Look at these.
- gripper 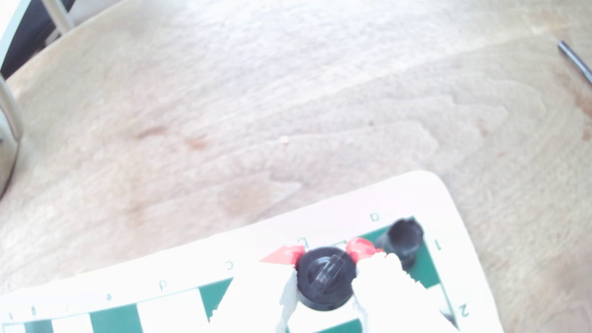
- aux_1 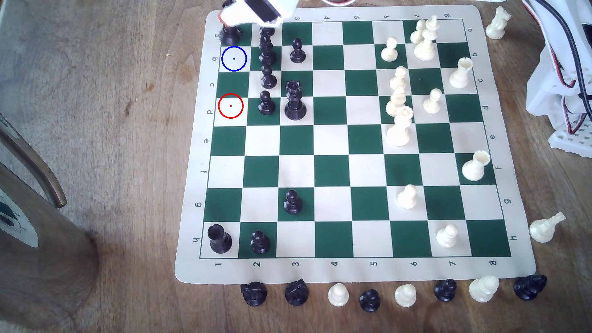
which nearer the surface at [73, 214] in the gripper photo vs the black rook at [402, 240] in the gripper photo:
The black rook at [402, 240] in the gripper photo
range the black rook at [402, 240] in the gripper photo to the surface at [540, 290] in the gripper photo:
0.096 m
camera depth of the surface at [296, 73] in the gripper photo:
0.230 m
